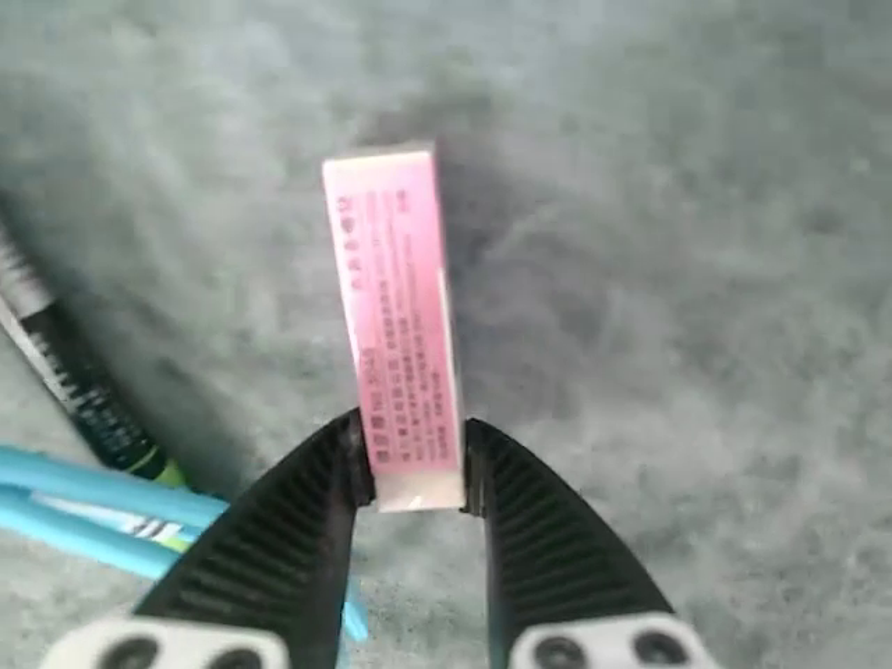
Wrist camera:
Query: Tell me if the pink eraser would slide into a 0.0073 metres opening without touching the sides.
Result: No
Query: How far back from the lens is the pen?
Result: 0.136 metres
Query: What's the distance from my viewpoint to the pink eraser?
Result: 0.107 metres
